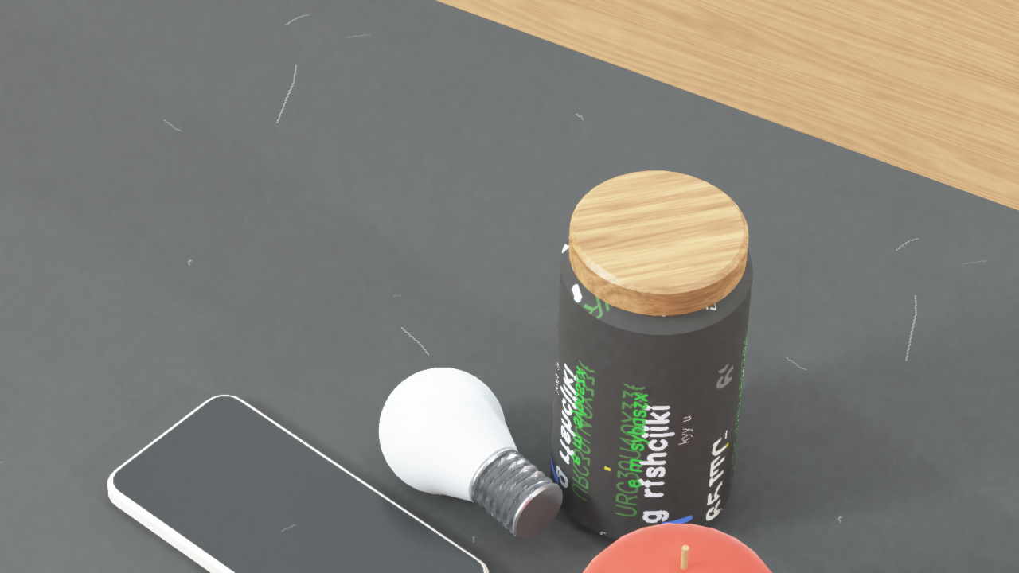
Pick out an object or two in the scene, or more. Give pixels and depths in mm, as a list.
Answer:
- jar (650, 352): 1373 mm

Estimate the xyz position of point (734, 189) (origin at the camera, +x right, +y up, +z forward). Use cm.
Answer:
(9.5, 4.1, 159.8)

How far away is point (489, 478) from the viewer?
1432mm

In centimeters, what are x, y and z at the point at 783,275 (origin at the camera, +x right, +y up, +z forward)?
(11.3, 0.4, 156.1)

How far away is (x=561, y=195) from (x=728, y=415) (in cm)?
20.4

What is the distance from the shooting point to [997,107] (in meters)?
2.882

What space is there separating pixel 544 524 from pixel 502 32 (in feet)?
1.006

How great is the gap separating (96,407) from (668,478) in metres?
0.237

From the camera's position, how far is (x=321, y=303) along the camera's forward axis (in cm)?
154.3

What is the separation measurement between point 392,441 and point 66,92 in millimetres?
277

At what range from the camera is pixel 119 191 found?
5.209ft

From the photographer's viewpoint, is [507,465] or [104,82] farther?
[104,82]

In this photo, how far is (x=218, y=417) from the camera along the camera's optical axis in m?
1.484

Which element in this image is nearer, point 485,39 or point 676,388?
point 676,388

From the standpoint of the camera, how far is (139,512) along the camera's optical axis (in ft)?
4.754

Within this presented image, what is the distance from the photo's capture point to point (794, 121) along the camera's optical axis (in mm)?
2864

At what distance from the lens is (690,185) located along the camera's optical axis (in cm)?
139.5

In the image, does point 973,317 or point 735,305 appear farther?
point 973,317
